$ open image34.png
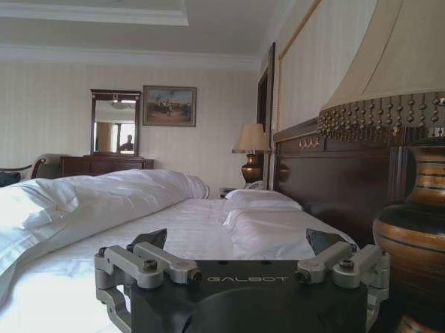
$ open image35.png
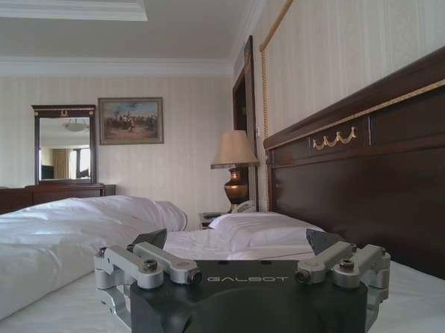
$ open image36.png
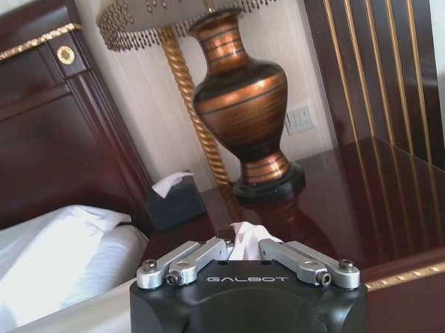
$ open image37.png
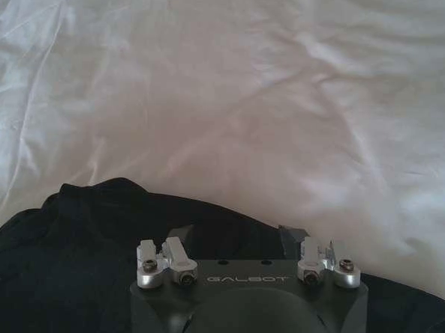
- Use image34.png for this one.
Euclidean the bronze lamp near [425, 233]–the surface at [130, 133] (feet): 14.3
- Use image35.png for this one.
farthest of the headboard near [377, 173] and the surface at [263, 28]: surface at [263, 28]
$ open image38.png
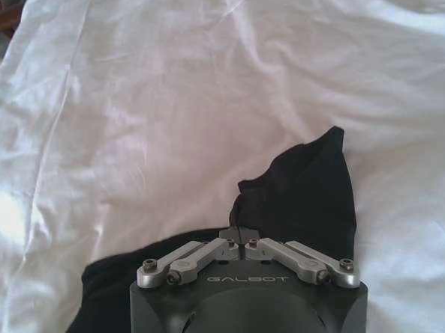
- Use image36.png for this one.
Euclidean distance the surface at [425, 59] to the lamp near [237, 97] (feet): 1.9
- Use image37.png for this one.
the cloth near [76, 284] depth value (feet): 0.7
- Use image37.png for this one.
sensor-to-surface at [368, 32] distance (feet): 1.1
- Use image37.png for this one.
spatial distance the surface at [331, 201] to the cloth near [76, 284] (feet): 0.7
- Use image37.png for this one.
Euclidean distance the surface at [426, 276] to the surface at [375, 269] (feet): 0.1
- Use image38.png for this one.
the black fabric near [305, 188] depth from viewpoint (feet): 1.1
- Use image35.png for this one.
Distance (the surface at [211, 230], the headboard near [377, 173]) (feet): 3.7
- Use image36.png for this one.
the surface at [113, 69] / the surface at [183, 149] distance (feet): 1.1
